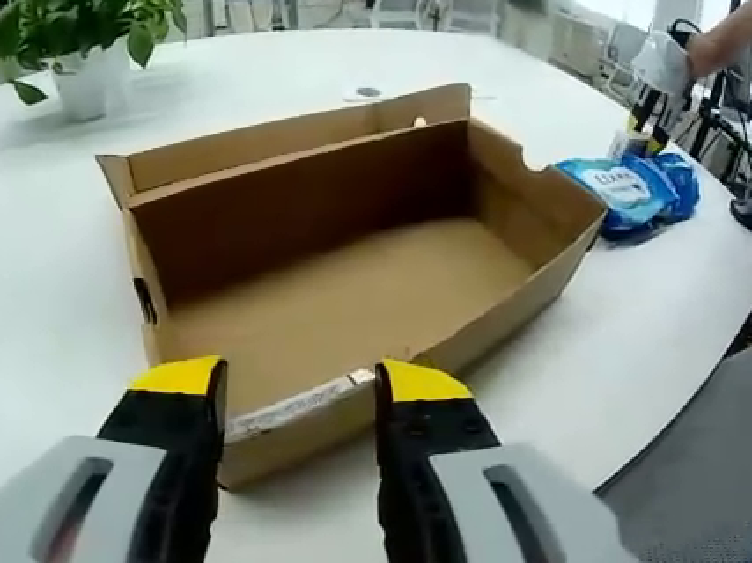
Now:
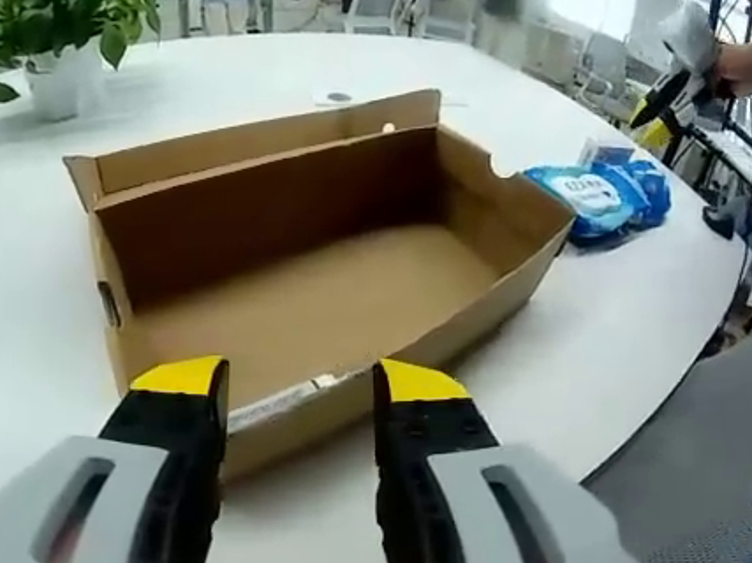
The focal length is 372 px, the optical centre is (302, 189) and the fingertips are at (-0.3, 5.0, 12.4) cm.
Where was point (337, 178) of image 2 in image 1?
[367, 173]
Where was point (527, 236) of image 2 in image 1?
[559, 230]
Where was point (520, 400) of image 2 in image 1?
[547, 396]
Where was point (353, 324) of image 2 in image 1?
[383, 320]
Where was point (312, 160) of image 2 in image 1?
[343, 156]
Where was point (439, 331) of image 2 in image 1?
[474, 325]
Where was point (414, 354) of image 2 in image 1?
[449, 349]
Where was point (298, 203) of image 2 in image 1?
[330, 198]
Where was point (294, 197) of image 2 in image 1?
[326, 193]
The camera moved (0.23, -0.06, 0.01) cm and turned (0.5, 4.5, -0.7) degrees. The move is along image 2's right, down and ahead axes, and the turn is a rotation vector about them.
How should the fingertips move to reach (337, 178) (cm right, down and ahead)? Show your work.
In image 1: (367, 173)
Lens distortion: small
Without the rotation = (367, 173) rotated by (-0.5, -4.5, 0.7) degrees = (337, 177)
Disparity in y = 177 - 178 = -1 px, too small to triangulate
Depth ~ 29.1 cm
Right of the camera = (x - centre x) * depth / focal length = (337 - 302) * 29.1 / 372 = 2.7 cm
Down from the camera = (y - centre y) * depth / focal length = (178 - 189) * 29.1 / 372 = -0.9 cm
Offset = (right, down, depth) - fingertips = (2.7, -0.9, 29.1) - (-0.3, 5.0, 12.4) = (3.0, -5.9, 16.7) cm
Is that point where the fingertips would close? no
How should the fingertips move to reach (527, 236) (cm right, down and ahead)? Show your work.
In image 1: (559, 230)
Lens distortion: too large to triangulate
Depth ~ 25.4 cm
Right of the camera ~ 17.8 cm
Down from the camera ~ 3.7 cm
Offset = (right, down, depth) - fingertips = (17.8, 3.7, 25.4) - (-0.3, 5.0, 12.4) = (18.1, -1.3, 13.0) cm
Is that point where the fingertips would close? no
